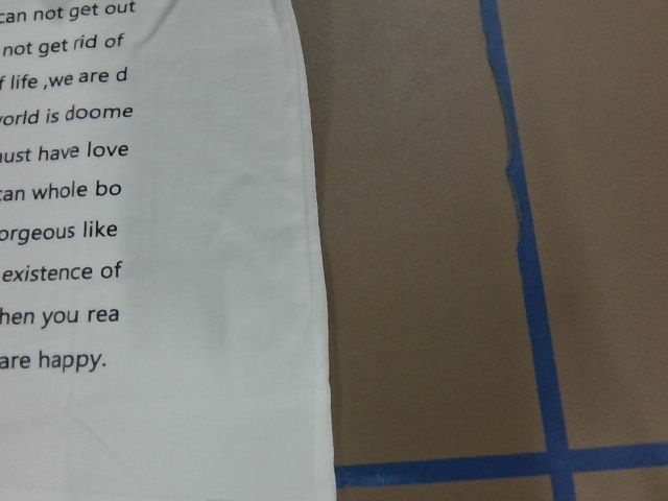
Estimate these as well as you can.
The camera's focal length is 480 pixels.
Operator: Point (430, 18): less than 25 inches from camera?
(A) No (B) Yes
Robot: B
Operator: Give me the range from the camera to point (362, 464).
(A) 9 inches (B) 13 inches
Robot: A
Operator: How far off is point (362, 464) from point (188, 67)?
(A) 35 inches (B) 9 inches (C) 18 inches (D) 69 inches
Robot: B
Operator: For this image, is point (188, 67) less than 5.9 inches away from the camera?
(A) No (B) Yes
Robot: A
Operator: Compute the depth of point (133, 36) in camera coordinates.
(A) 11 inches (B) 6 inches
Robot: A
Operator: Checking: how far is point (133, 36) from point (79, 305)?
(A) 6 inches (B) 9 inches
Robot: A
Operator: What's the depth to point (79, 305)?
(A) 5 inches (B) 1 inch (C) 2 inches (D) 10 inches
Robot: D
